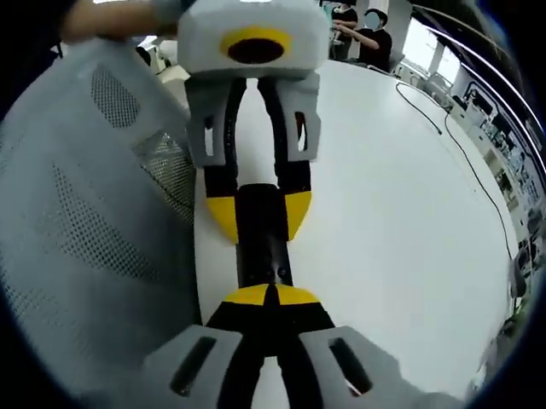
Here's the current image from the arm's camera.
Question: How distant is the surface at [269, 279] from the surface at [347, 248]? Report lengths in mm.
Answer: Approx. 80 mm

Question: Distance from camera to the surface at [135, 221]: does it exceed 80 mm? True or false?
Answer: True

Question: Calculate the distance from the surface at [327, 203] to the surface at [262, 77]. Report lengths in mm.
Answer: Approx. 134 mm

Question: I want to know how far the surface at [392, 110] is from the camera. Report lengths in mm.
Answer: Approx. 329 mm

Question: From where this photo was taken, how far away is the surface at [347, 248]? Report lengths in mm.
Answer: Approx. 157 mm

